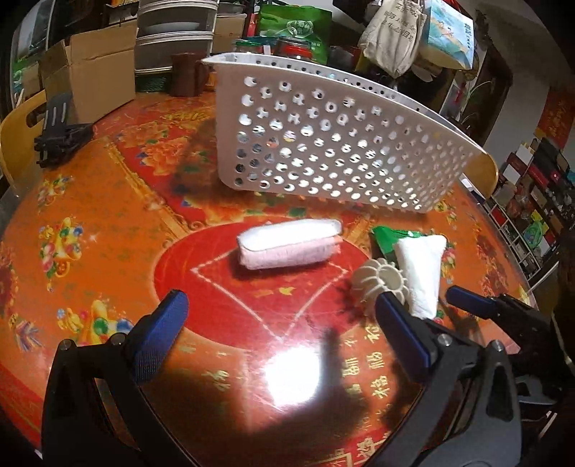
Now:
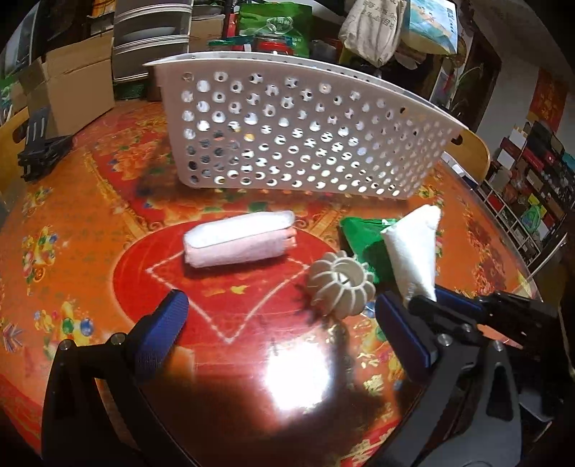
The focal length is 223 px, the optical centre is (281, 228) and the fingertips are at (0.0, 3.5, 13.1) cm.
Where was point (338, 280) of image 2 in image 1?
[382, 284]
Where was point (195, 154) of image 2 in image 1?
[245, 157]
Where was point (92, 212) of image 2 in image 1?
[122, 206]
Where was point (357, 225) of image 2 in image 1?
[388, 234]
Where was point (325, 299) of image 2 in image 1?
[368, 301]
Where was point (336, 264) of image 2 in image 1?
[379, 270]
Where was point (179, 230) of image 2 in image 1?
[223, 231]
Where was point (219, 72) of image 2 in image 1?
[283, 81]
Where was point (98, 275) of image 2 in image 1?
[136, 273]
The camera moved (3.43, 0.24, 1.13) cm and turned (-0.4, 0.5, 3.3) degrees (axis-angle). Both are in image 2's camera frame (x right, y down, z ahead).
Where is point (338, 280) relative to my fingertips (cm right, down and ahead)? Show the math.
Match in image 1: (382, 284)
Lens distortion: too large to triangulate
Depth ≈ 12.1 cm
Right of the camera ≈ 3.2 cm
Down from the camera ≈ 3.0 cm
Offset = (right, down, depth) - fingertips = (3.2, 3.0, 12.1) - (0.0, 3.5, 13.1) = (3.2, -0.5, -1.0) cm
Is that point where the fingertips would close? maybe
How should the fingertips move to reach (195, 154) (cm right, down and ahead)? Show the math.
Match in image 1: (245, 157)
Lens distortion: too large to triangulate
Depth ≈ 16.4 cm
Right of the camera ≈ -7.0 cm
Down from the camera ≈ -6.0 cm
Offset = (right, down, depth) - fingertips = (-7.0, -6.0, 16.4) - (0.0, 3.5, 13.1) = (-7.0, -9.5, 3.3) cm
Is that point where the fingertips would close? no
